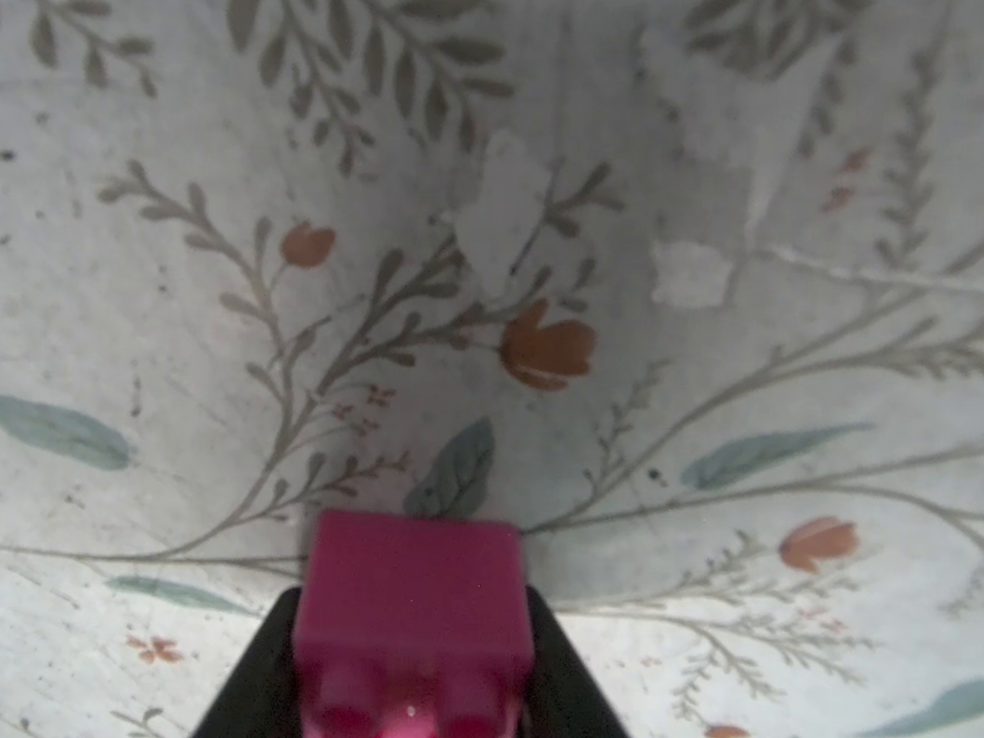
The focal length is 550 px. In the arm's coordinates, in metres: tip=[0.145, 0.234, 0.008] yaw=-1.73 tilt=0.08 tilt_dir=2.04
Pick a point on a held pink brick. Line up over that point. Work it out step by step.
Held pink brick: at (412, 591)
Going straight down, the gripper lands at: (420, 615)
Gap right in the image ≈ 0.000 m
Gap up in the image ≈ 0.019 m
Image right, in the arm's axes = (cos(yaw), sin(yaw)) = (cos(-1.73), sin(-1.73)) = (-0.159, -0.987)
Image up, in the arm's axes = (-sin(yaw), cos(yaw)) = (0.987, -0.159)
Move = gap right · image right + gap up · image up = 0.000 · (-0.159, -0.987) + 0.019 · (0.987, -0.159) = (0.019, -0.003) m
Goal = tip + move = (0.145, 0.234) + (0.019, -0.003) = (0.164, 0.231) m
Distance to move = √(0.019² + (-0.003)²) = 0.019 m
Lined up to begin with (within 0.02 m)? 0.019 < 0.02, so yes
